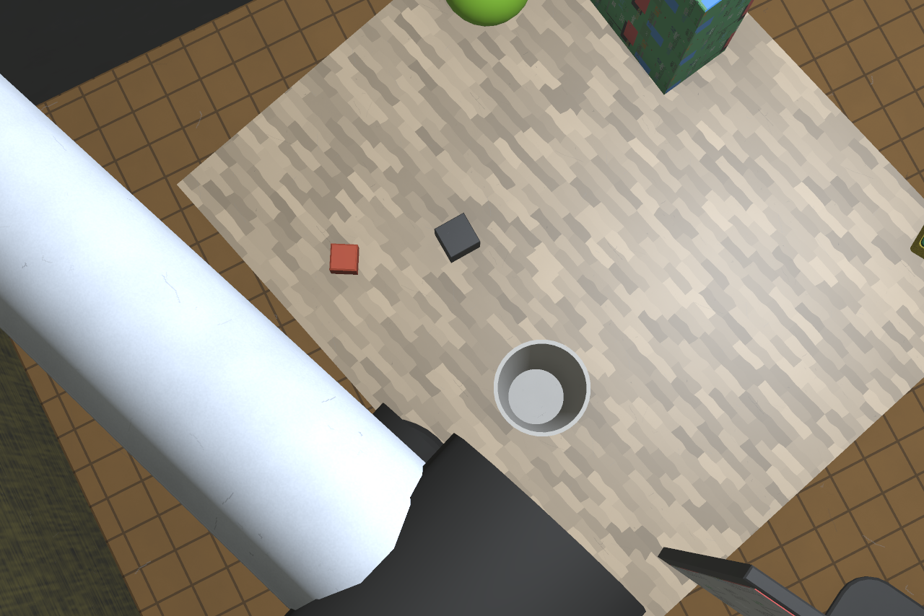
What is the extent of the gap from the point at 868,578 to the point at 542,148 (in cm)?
41.7

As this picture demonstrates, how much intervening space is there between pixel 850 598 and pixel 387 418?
389 mm

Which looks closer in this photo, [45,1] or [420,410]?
[420,410]

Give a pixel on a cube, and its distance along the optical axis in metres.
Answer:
(457, 237), 1.164 metres

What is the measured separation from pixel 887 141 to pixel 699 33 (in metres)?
0.230

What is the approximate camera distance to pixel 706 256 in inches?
46.80

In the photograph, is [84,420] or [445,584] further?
[84,420]

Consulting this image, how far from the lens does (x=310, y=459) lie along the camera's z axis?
0.476 meters

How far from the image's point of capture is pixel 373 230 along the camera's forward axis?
46.90 inches

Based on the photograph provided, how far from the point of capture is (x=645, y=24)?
1130 mm

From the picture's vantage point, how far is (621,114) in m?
1.204

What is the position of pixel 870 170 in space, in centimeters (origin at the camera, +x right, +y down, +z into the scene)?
(32.4, -10.9, 119.8)

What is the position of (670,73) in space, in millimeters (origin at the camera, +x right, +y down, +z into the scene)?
(160, -179, 1155)

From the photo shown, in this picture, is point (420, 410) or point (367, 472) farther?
point (420, 410)

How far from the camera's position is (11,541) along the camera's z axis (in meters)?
1.233

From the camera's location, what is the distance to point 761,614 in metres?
0.882

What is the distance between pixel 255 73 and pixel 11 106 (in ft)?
2.263

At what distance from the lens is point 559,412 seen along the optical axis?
3.821 ft
